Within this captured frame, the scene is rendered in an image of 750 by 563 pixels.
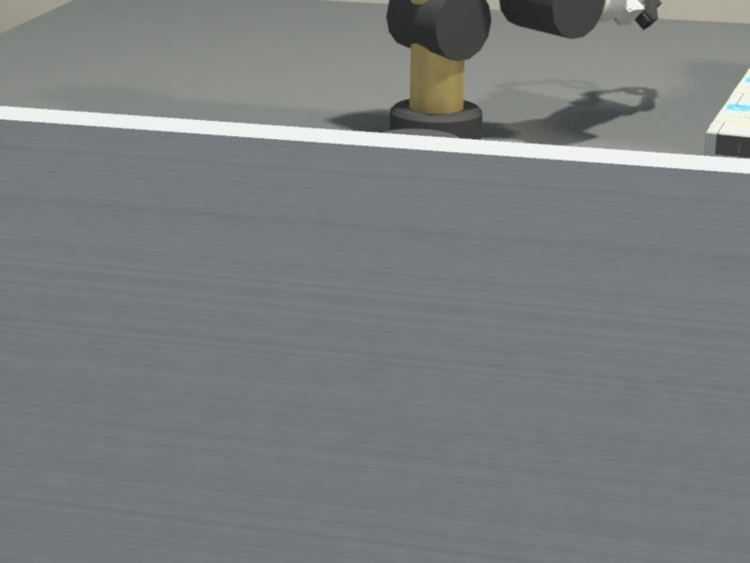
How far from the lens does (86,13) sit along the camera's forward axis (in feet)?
7.630

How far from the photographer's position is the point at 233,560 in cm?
73.8

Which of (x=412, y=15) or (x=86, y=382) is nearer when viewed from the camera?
(x=86, y=382)

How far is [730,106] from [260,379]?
422mm

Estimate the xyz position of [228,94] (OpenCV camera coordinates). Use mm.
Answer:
(-167, -213, 1893)

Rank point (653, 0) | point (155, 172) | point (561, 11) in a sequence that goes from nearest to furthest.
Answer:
1. point (155, 172)
2. point (561, 11)
3. point (653, 0)

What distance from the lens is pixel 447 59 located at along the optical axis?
1.663 m

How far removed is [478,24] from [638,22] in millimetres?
219

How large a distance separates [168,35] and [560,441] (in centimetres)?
159.9

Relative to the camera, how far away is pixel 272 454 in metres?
0.716

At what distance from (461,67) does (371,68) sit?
1.177 feet

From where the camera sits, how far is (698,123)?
1797 millimetres

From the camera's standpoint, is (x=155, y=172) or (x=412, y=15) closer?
(x=155, y=172)

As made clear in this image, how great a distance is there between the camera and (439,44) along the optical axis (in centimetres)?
163.4

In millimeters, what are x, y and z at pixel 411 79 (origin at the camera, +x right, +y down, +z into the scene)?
(37, -205, 1689)

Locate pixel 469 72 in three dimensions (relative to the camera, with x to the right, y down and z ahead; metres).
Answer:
(0.114, -0.252, 2.011)

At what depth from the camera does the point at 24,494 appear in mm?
751

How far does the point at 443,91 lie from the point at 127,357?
99.9 centimetres

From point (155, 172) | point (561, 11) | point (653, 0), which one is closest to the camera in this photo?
point (155, 172)

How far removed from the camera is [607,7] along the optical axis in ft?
5.618

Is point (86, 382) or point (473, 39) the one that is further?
point (473, 39)

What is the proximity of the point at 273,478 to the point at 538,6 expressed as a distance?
99.9 centimetres

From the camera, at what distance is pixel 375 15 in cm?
233.9
